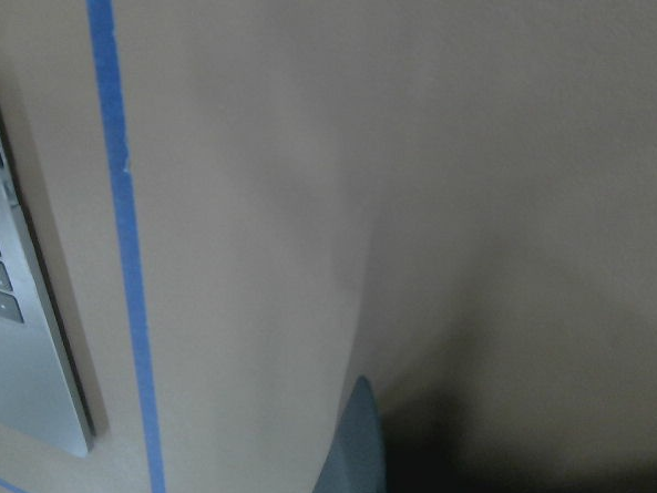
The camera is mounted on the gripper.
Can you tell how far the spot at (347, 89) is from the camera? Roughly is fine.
14cm.
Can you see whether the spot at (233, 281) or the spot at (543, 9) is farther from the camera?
The spot at (233, 281).
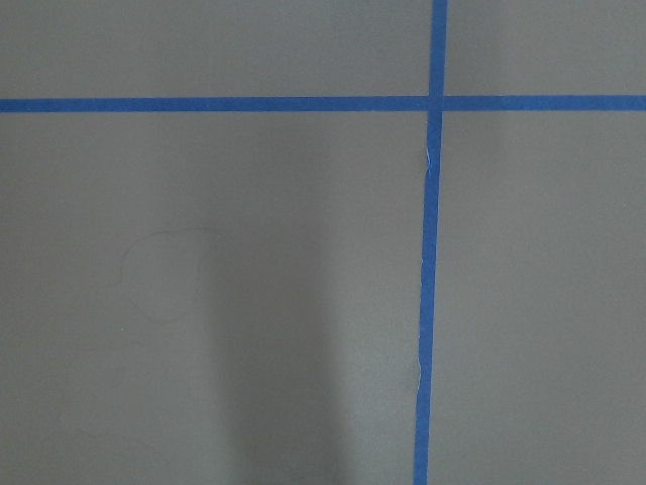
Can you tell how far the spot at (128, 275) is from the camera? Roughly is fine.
35cm.
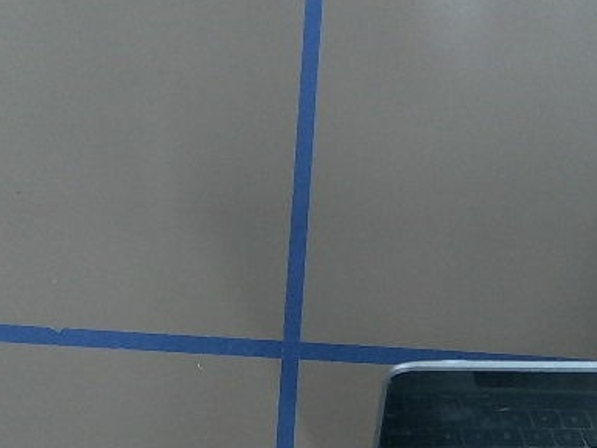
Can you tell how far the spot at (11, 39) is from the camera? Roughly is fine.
44cm.
